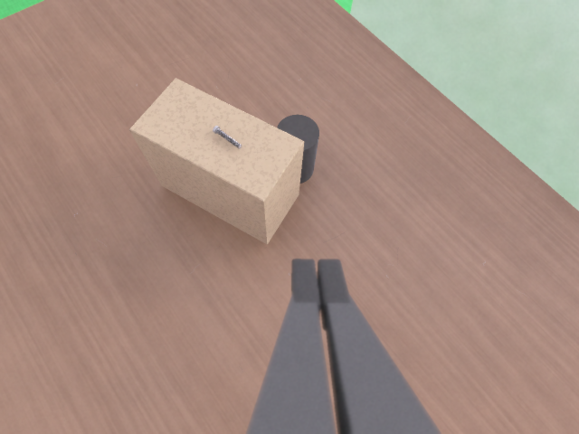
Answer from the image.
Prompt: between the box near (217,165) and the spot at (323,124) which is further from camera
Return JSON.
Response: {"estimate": "spot at (323,124)"}

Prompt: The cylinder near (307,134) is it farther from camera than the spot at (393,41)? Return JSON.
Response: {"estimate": false}

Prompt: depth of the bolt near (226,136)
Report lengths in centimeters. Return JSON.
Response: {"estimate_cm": 31.1}

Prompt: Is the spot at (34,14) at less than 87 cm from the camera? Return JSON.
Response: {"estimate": true}

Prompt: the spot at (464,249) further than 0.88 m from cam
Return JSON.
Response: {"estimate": false}

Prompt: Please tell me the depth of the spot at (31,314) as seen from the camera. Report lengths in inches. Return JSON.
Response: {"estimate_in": 13.9}

